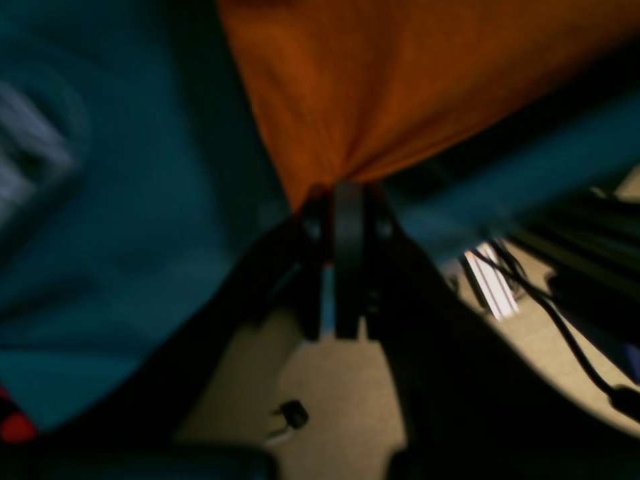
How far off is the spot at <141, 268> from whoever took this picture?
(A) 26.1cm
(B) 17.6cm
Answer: B
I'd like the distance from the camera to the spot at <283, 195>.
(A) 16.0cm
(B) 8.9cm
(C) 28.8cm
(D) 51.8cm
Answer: A
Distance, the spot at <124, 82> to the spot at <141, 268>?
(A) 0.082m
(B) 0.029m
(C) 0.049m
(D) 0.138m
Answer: A
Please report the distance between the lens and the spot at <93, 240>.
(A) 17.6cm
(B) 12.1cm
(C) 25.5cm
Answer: A
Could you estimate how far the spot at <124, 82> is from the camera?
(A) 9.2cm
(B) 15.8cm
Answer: B
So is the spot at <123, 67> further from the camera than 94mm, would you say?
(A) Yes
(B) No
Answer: A
